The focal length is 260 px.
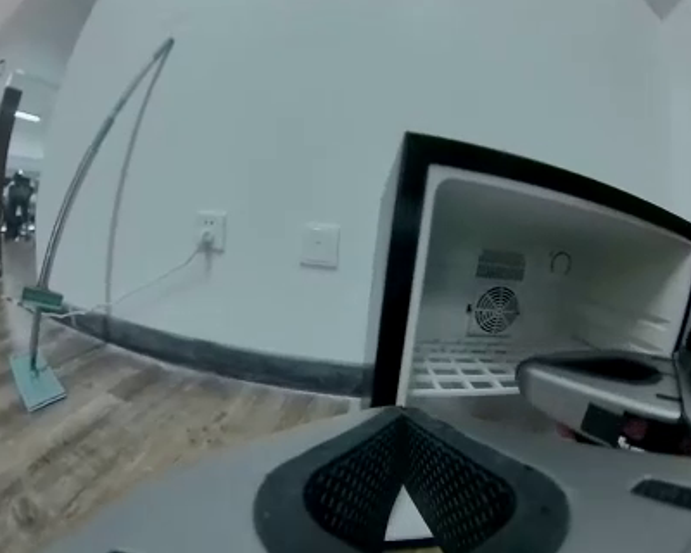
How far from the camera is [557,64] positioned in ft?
1.391

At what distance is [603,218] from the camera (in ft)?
0.558

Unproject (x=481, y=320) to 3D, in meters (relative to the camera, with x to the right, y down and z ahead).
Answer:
(0.221, 0.074, 0.386)

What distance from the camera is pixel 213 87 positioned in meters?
0.582

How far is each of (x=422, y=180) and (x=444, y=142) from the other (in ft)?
0.113

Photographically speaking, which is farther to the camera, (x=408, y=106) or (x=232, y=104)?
(x=232, y=104)

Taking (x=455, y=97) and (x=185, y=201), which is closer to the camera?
(x=455, y=97)

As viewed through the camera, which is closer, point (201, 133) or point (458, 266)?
point (458, 266)

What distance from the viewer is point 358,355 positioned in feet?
1.985

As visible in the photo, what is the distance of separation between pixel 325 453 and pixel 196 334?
0.727 metres

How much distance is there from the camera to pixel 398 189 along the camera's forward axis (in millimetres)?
180

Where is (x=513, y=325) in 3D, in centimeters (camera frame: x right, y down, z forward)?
(28.3, 8.5, 37.9)

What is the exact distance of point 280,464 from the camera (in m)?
0.069

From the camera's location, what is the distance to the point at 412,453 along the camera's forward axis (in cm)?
9.1

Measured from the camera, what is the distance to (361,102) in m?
0.530

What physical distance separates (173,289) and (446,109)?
31.98 inches

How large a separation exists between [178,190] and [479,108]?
2.502 ft

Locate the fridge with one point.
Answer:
(534,292)
